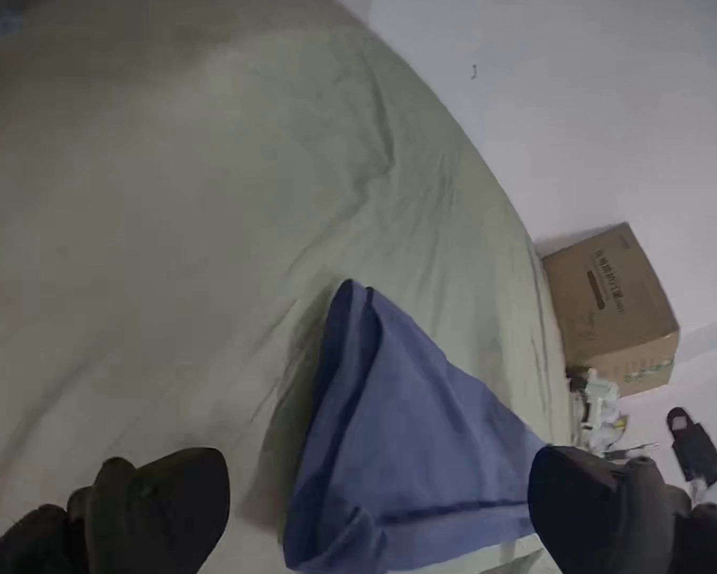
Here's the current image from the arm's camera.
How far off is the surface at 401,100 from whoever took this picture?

21.0 in.

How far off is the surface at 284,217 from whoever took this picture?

8.2 in.

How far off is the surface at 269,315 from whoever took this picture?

6.8 in.

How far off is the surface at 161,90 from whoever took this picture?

6.5 in.

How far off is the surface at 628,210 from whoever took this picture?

38.1 in.

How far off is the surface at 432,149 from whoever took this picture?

20.9 in.

